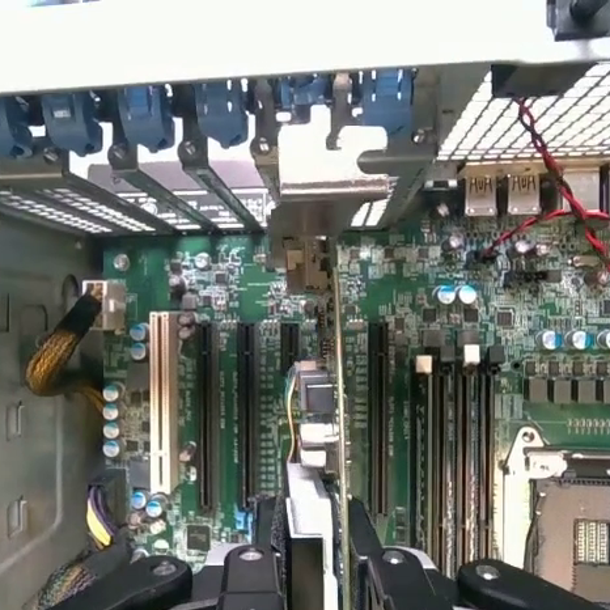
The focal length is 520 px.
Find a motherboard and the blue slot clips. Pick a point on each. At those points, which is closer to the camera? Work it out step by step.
Motherboard: at (440, 329), depth ≈ 24.0 cm
Blue slot clips: at (145, 115), depth ≈ 12.9 cm
Depths: 12.9 < 24.0
Closer: blue slot clips
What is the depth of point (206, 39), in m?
0.098
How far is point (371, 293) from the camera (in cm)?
24.4
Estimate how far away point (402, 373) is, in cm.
24.2
